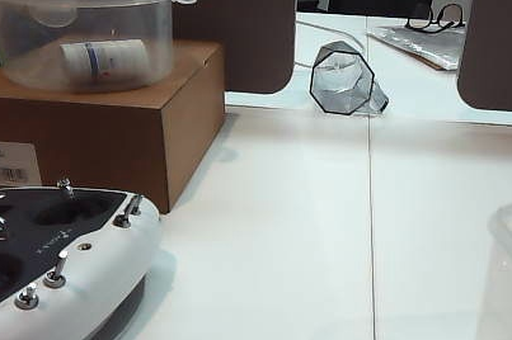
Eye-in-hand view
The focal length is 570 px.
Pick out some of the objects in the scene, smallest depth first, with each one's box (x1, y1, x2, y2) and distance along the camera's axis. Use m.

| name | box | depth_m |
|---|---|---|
| small white bottle | [61, 39, 150, 89] | 0.473 |
| black eyeglasses | [405, 4, 465, 34] | 1.200 |

